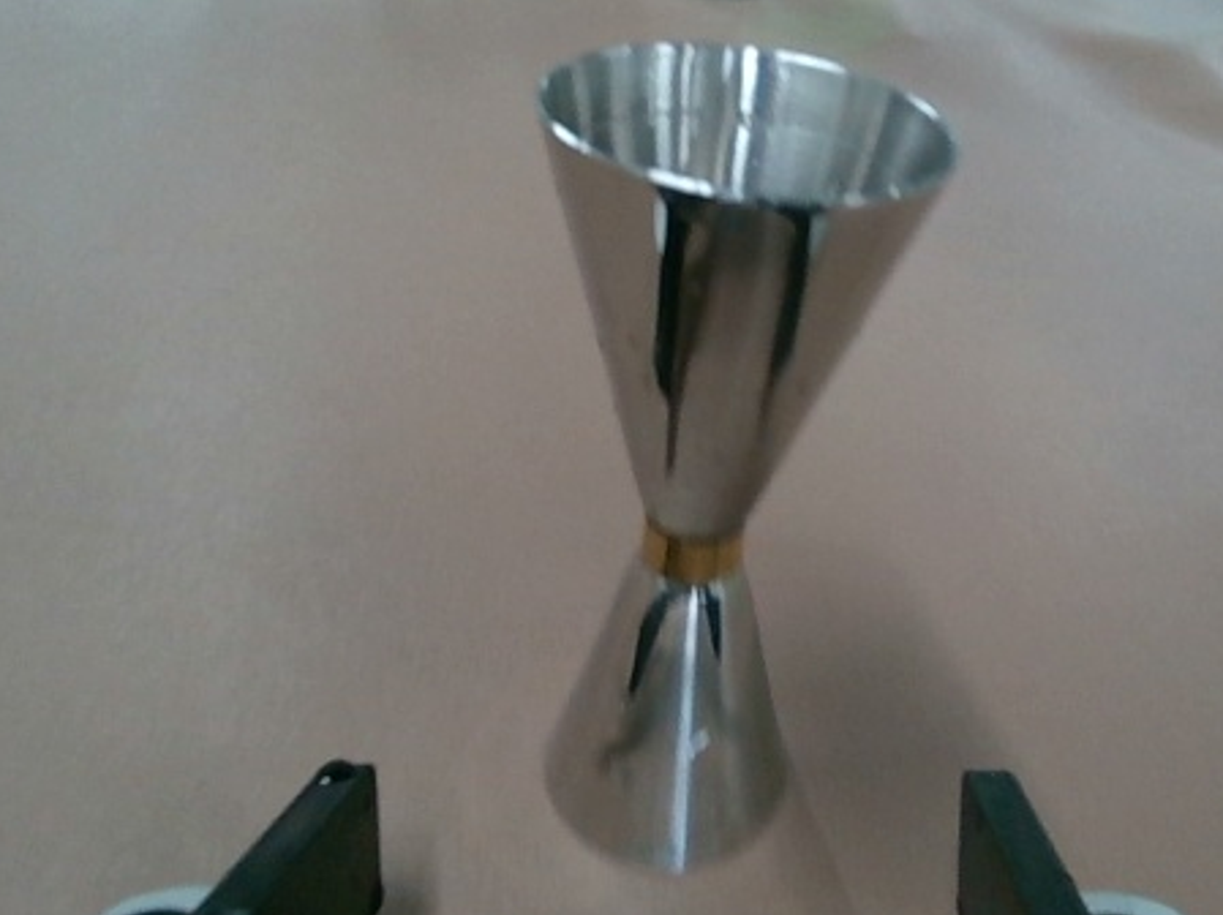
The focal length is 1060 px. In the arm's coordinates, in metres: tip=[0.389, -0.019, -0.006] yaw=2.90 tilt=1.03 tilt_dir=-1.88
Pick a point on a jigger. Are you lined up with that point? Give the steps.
Jigger: at (750, 213)
Spot straight below the gripper: (672, 794)
Error right in the picture ≈ 0.001 m
Error up in the picture ≈ -0.005 m (as if seen from straight overhead; perspective puts the point's pixel above the landing spot)
Picture right, in the arm's axes = (cos(yaw), sin(yaw)) = (cos(2.90), sin(2.90)) = (-0.971, 0.239)
Picture up, in the arm's axes = (-sin(yaw), cos(yaw)) = (-0.239, -0.971)
Move = error right * picture right + error up * picture up = 0.001 * (-0.971, 0.239) + (-0.005) * (-0.239, -0.971) = (0.000, 0.005) m
Goal = tip + move = (0.389, -0.019) + (0.000, 0.005) = (0.389, -0.014) m
Distance to move = sqrt(0.000^2 + 0.005^2) = 0.005 m
Lined up (within 0.02 m)? 0.005 < 0.02, so yes
